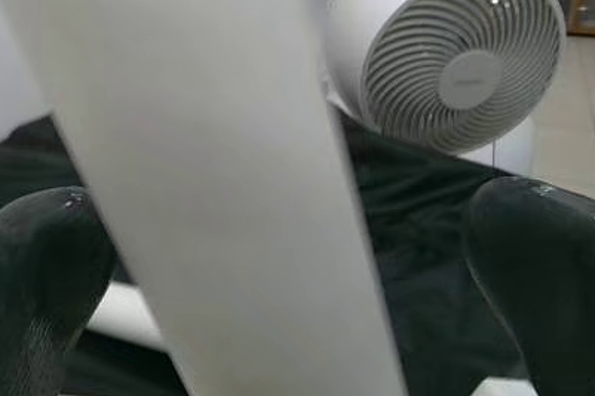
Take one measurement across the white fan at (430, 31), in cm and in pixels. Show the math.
True size ≈ 27.2 cm
Opposite edges: (329, 4), (557, 65)
Apparent size = √((557 − 329)² + (65 − 4)²) = 236 px
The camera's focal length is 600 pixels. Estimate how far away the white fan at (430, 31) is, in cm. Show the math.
Distance = focal length × true size ÷ apparent size = 600 × 27.2 ÷ 236 = 69.2 cm
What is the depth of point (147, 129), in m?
0.072
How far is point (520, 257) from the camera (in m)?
0.085
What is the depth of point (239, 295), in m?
0.079
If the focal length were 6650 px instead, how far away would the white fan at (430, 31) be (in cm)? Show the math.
Distance = focal length × true size ÷ apparent size = 6650 × 27.2 ÷ 236 = 766.4 cm
